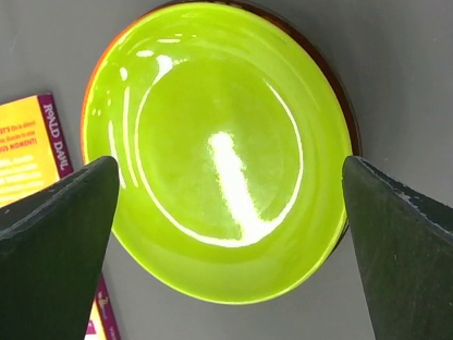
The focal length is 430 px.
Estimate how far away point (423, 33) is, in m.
0.192
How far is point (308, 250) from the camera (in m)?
0.197
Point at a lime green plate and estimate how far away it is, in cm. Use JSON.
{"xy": [220, 119], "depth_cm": 22.5}
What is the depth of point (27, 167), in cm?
28.4
